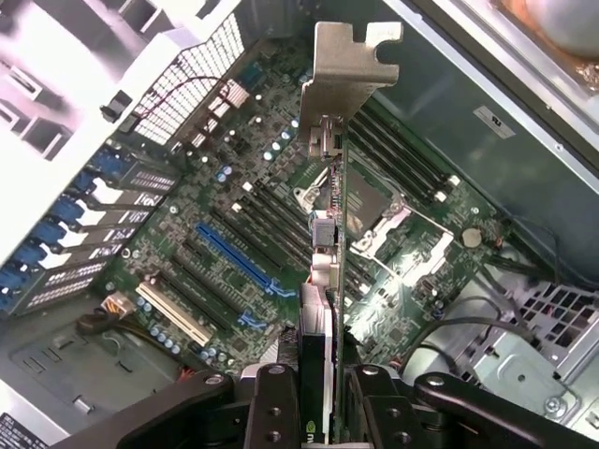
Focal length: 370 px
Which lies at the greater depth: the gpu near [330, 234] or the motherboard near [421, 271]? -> the motherboard
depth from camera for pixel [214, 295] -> 36.0 cm
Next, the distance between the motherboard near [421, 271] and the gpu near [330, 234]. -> 20.3 cm
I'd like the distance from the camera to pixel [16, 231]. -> 21.2 cm
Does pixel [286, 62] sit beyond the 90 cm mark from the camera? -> no
